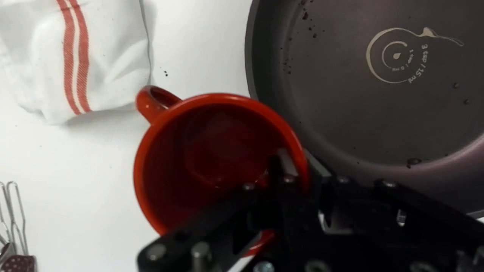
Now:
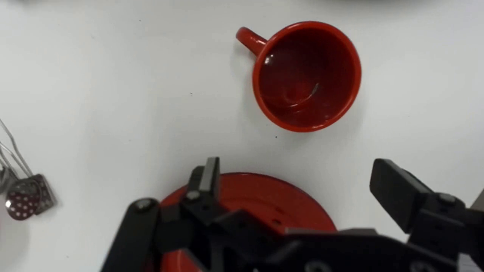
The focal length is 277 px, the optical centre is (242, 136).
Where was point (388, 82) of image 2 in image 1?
out of view
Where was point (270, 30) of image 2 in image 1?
hidden
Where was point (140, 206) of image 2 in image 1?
on the gripper
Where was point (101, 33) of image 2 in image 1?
[119, 165]
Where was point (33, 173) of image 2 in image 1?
[30, 253]
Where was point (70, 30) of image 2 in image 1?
[97, 156]
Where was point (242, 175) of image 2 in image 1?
out of view
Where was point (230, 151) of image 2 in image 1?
out of view
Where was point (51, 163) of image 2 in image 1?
[46, 250]
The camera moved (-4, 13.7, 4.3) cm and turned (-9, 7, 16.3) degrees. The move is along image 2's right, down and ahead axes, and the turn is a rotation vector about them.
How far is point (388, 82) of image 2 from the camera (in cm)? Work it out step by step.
Same point in image 1: out of view, so can't triangulate
Depth by eye ≈ 31.0 cm
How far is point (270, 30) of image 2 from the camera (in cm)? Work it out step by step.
Same point in image 1: hidden, so can't triangulate
Depth by eye ≈ 29.2 cm
